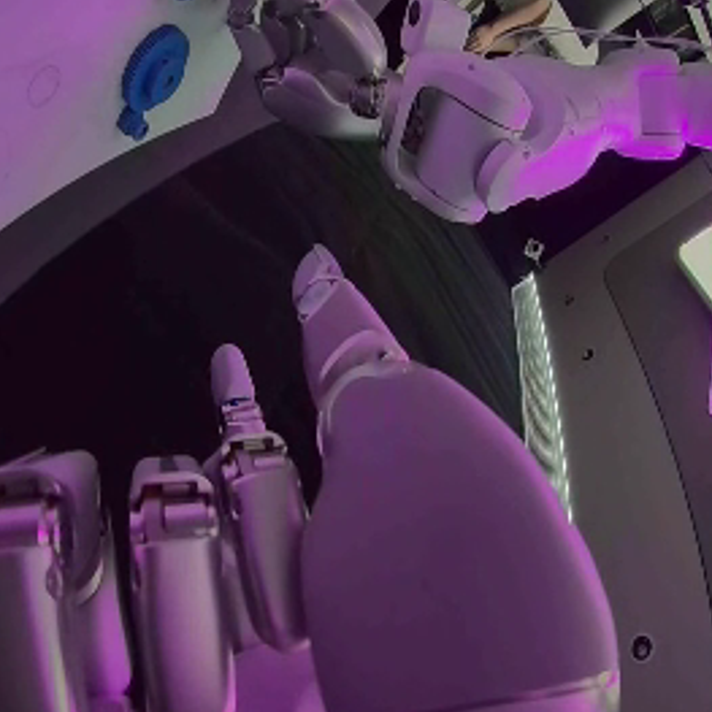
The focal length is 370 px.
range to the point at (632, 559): 116 cm
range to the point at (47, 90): 15 cm
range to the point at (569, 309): 242 cm
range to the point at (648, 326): 176 cm
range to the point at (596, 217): 272 cm
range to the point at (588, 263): 254 cm
